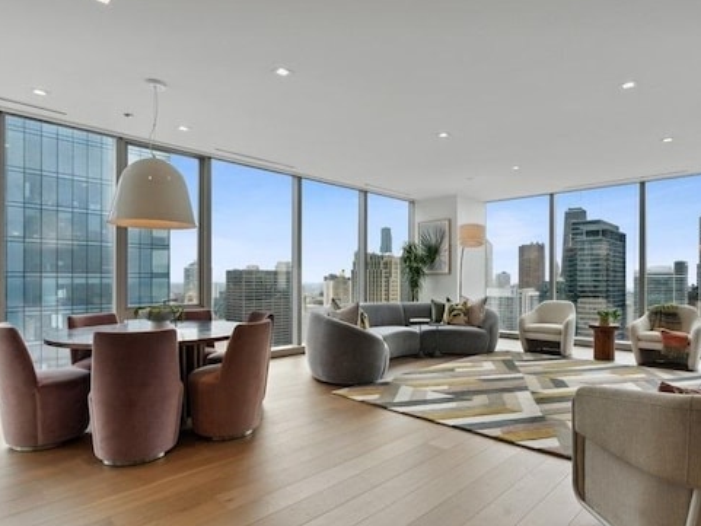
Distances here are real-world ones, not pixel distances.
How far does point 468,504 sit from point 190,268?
14.8 feet

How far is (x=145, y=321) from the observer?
4.31 m

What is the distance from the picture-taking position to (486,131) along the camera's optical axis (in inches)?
183

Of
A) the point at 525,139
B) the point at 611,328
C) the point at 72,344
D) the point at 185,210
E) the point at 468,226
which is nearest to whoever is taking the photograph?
the point at 72,344

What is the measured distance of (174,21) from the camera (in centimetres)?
279

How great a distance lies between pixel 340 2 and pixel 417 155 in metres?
3.21

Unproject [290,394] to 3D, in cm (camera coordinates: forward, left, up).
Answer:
(444, 59, -134)

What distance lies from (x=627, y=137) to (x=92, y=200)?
5915 millimetres

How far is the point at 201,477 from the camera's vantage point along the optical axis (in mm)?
2611

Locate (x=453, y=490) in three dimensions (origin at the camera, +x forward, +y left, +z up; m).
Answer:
(2.36, -0.58, -1.27)

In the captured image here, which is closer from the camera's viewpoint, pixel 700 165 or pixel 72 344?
pixel 72 344

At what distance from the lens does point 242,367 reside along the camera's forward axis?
3236mm

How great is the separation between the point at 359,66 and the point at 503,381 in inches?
139

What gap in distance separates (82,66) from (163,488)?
3.00m

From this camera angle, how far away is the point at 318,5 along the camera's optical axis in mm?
2580

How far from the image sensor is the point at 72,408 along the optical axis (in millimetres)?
3214

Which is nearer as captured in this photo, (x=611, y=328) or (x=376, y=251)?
(x=611, y=328)

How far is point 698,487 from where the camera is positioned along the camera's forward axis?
144 cm

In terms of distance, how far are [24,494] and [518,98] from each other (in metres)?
4.41

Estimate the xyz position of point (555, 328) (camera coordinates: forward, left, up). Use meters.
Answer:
(6.22, -3.06, -0.97)

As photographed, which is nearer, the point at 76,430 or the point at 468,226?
the point at 76,430

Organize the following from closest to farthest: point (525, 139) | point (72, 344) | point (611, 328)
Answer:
point (72, 344), point (525, 139), point (611, 328)

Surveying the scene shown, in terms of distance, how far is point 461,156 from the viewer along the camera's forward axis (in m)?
5.62
